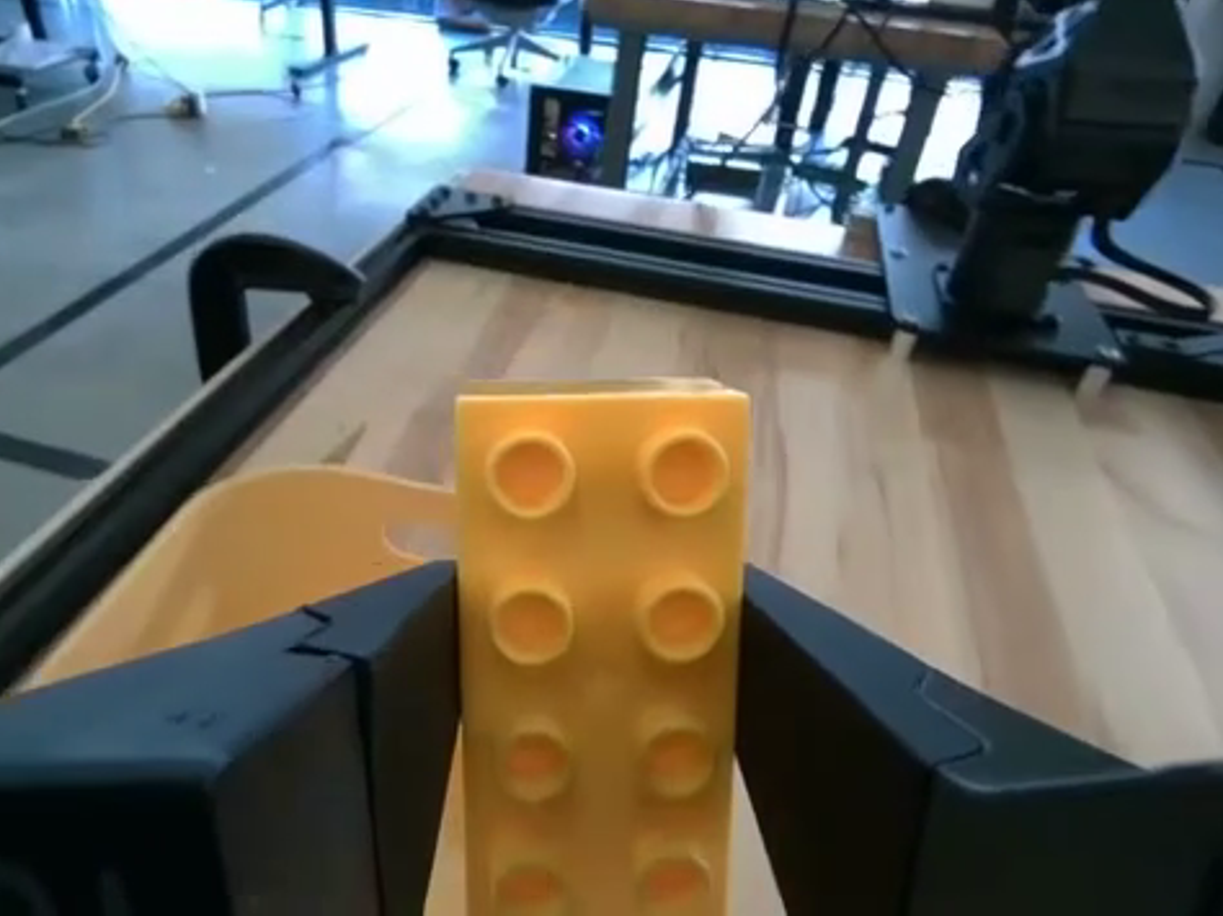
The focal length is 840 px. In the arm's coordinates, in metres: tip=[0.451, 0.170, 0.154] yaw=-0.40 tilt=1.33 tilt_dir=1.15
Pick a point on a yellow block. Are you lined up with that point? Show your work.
Yellow block: pixel (602, 630)
Spot straight below the gripper: (591, 605)
Gap right in the image ≈ 0.000 m
Gap up in the image ≈ -0.014 m
Image right, in the arm's axes = (cos(yaw), sin(yaw)) = (cos(-0.40), sin(-0.40)) = (0.921, -0.389)
Image up, in the arm's axes = (-sin(yaw), cos(yaw)) = (0.389, 0.921)
Move = gap right × image right + gap up × image up = 0.000 × (0.921, -0.389) + (-0.014) × (0.389, 0.921) = (-0.005, -0.013) m
Goal = tip + move = (0.451, 0.170) + (-0.005, -0.013) = (0.446, 0.157) m
Length of the move = √((-0.005)² + (-0.013)²) = 0.014 m
Lined up (within 0.02 m)? 0.014 < 0.02, so yes
